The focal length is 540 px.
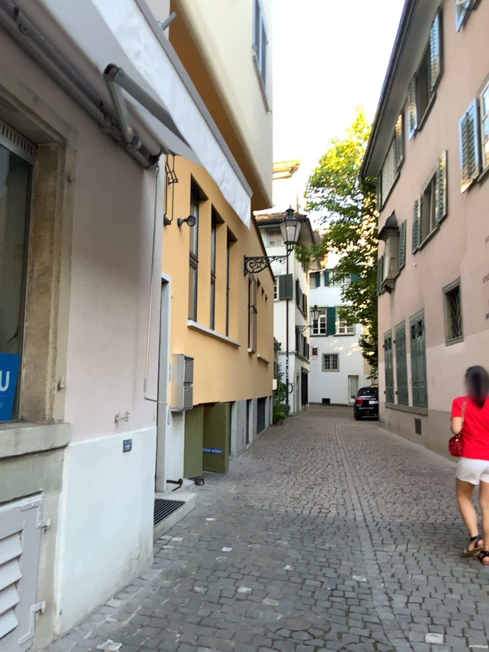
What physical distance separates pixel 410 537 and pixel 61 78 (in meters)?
4.59

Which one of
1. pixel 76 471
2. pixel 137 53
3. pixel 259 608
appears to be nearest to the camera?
pixel 137 53

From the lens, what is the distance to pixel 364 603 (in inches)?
137

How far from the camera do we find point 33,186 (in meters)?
3.01

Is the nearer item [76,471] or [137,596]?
[76,471]

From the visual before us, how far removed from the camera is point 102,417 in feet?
10.9

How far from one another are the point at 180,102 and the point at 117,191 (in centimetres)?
144

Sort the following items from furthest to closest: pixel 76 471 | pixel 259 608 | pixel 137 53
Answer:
pixel 259 608 > pixel 76 471 > pixel 137 53

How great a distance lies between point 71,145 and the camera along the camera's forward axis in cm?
300

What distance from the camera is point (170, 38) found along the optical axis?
212cm

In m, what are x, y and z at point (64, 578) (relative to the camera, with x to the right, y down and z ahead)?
(-0.94, 1.35, 2.82)

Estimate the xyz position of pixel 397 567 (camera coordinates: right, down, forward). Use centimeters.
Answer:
(119, 192, 416)

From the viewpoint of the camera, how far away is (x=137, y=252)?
3885 mm

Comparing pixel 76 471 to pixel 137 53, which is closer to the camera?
pixel 137 53

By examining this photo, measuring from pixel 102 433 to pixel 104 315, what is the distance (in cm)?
72

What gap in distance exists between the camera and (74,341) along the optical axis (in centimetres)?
298

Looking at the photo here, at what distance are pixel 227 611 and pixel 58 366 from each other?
179 centimetres

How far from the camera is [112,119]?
331 cm

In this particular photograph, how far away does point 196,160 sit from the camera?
8.32 ft

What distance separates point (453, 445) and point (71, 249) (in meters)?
3.21

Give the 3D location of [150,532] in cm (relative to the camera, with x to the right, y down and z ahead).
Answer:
(-71, 163, 412)

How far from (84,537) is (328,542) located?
2.47 m
